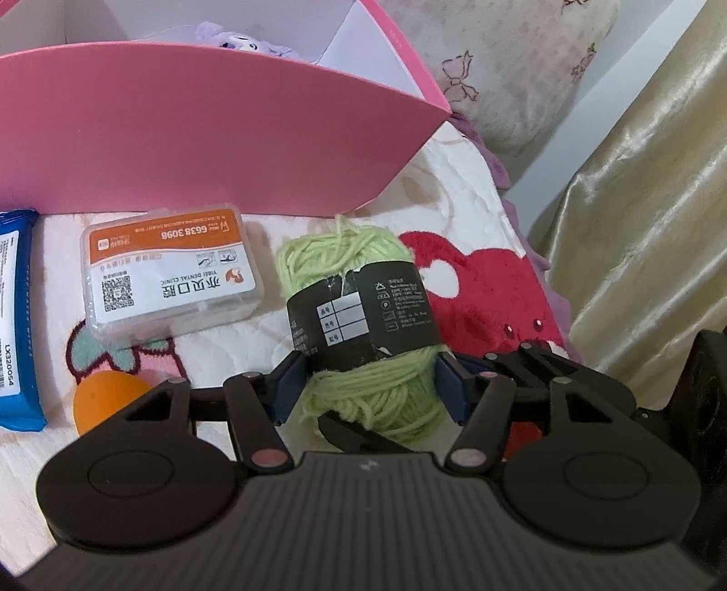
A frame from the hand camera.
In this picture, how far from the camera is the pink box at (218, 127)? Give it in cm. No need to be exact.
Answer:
13 cm
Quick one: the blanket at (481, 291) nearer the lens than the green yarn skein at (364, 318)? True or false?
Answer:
false
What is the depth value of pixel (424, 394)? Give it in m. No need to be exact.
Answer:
0.14 m
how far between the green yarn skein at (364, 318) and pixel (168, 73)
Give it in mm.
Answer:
129 mm
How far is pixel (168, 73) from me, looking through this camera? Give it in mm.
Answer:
96 mm
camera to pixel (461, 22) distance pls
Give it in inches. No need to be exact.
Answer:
11 in
